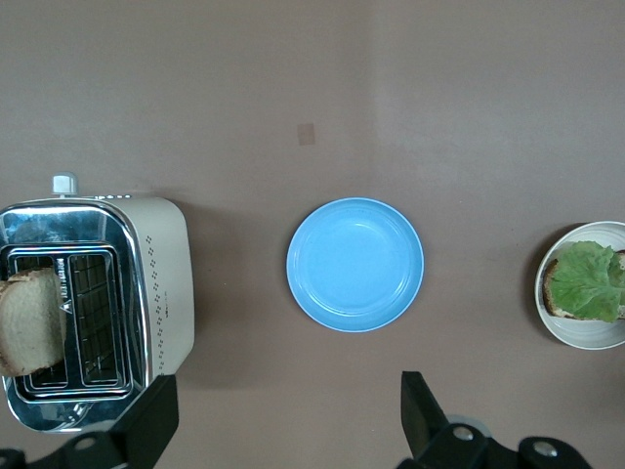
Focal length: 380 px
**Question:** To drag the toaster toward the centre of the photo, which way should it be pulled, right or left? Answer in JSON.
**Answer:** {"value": "right"}

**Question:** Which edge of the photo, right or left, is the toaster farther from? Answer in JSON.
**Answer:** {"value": "right"}

